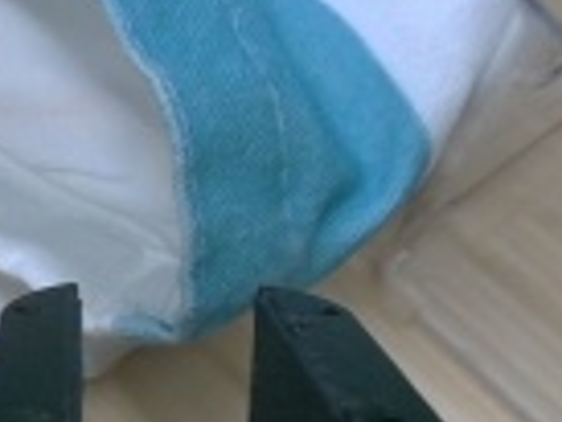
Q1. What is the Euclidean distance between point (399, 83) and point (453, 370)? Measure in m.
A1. 0.065m.

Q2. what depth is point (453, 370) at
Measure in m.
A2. 0.193m.

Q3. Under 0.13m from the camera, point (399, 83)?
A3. No.

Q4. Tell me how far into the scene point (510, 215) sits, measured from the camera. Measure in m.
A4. 0.222m.

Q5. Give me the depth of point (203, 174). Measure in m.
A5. 0.131m.

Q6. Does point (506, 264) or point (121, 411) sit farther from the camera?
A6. Point (506, 264).

